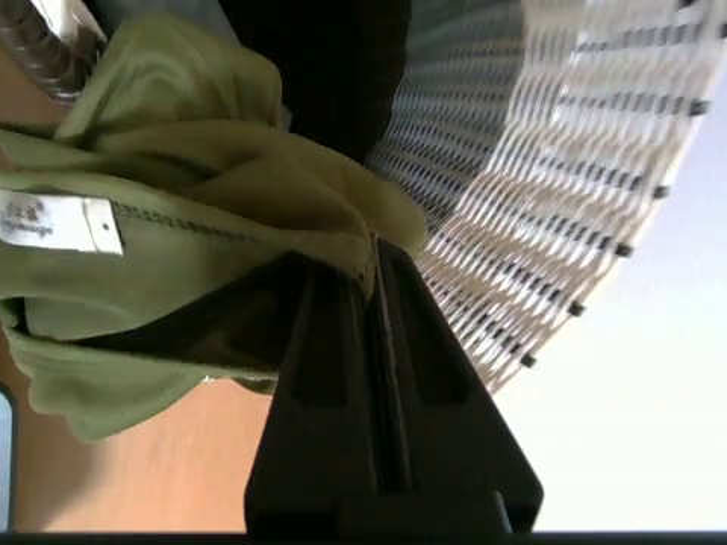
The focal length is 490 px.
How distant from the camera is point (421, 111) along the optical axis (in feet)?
1.559

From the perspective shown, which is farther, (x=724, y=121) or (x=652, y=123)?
(x=724, y=121)

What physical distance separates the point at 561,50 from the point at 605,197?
0.107 metres

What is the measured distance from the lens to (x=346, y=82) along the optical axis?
0.558 m

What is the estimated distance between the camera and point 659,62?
0.966 feet

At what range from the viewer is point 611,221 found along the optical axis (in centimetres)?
31.6

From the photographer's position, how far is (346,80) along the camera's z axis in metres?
0.557

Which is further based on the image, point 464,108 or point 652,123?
point 464,108

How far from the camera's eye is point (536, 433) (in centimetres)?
68.0

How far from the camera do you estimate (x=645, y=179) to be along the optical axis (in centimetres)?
30.3

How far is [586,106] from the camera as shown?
1.100 feet

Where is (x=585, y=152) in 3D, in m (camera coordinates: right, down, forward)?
(0.145, -0.079, 0.337)

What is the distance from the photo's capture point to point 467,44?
418mm

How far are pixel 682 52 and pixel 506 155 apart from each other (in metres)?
0.125

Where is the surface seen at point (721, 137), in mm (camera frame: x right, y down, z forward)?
(371, -141, 542)

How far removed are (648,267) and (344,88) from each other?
1.330 feet

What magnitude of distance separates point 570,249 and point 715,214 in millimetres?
319

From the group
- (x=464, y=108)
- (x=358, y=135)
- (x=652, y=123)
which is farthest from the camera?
(x=358, y=135)

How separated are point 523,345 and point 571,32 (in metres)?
0.208

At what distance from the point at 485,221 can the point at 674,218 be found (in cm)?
31.4

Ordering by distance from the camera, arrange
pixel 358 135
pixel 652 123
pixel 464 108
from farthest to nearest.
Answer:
pixel 358 135 > pixel 464 108 > pixel 652 123

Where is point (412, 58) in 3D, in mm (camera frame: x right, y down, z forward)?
(48, -210, 490)

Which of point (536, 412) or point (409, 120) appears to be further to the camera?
point (536, 412)
